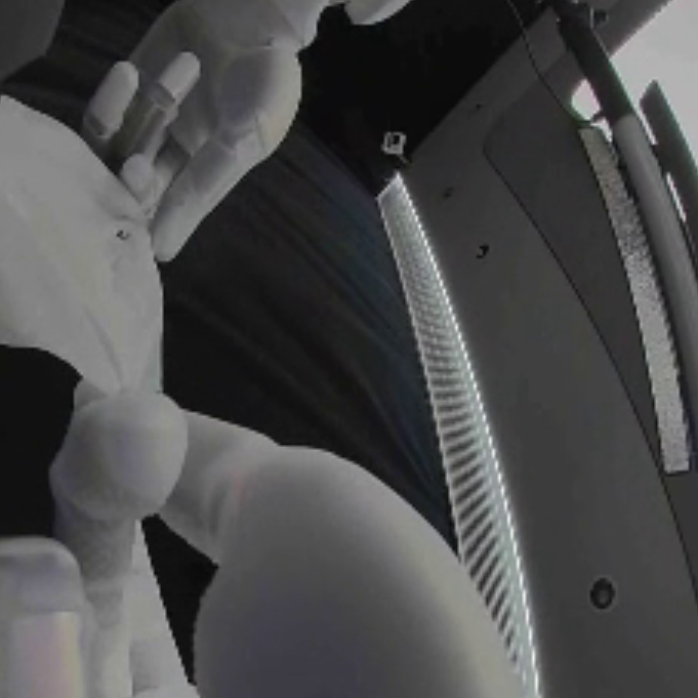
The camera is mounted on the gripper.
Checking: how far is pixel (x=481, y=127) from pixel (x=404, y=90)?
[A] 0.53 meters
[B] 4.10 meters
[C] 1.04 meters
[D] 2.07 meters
[A] 0.53 meters
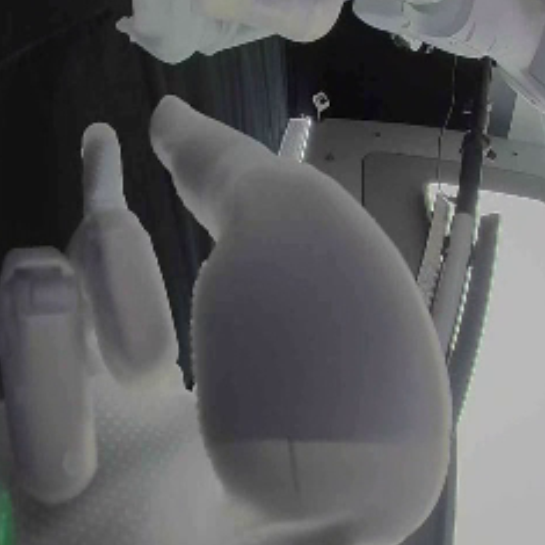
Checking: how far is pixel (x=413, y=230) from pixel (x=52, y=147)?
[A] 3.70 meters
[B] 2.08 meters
[B] 2.08 meters
